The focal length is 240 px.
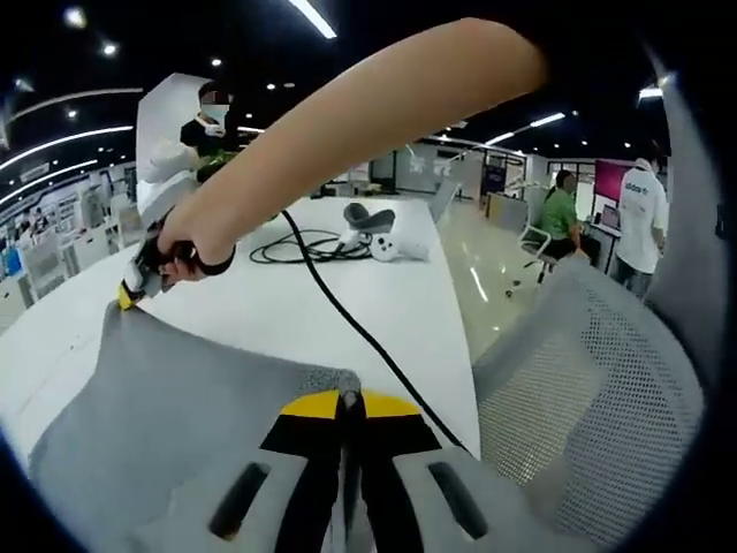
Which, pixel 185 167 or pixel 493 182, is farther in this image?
pixel 493 182

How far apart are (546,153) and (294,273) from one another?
22.919ft

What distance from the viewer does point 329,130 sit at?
113mm

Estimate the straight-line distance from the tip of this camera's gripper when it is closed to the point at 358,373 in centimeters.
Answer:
13.5

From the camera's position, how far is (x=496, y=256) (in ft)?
9.585

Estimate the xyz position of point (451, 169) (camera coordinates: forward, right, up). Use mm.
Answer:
(5466, 2293, 2800)

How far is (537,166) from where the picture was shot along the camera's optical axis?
15.001 feet

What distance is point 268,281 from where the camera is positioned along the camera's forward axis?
1.444 ft

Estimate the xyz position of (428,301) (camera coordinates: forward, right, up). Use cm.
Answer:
(39.4, 11.1, -3.5)

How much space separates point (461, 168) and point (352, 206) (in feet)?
19.192

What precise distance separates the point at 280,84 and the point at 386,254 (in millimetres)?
4627

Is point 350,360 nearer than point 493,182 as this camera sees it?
Yes

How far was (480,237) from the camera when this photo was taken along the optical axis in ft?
11.984

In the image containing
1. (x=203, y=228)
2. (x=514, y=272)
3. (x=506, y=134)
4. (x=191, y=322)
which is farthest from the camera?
(x=506, y=134)

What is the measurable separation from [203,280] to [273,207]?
398 millimetres

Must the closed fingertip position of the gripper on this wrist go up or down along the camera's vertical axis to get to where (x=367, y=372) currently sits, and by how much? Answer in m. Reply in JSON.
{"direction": "down", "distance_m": 0.050}

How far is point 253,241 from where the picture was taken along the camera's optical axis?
673 mm

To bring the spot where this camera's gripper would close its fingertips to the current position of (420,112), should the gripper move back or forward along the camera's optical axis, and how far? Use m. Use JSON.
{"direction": "back", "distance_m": 0.020}

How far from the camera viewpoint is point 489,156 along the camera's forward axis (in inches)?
194.58

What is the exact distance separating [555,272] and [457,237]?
3.720 metres

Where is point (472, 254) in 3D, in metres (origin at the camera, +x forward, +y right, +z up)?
(2.964, 1.455, 0.340)

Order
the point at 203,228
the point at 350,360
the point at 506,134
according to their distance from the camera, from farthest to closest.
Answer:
the point at 506,134
the point at 350,360
the point at 203,228

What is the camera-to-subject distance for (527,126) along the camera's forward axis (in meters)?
3.780

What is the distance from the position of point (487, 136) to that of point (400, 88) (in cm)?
660.7

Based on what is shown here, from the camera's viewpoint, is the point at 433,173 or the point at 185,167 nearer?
the point at 185,167

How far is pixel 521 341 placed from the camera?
0.704 ft

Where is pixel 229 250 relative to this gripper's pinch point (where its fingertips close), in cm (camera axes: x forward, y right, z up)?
(4.9, -10.3, 7.4)
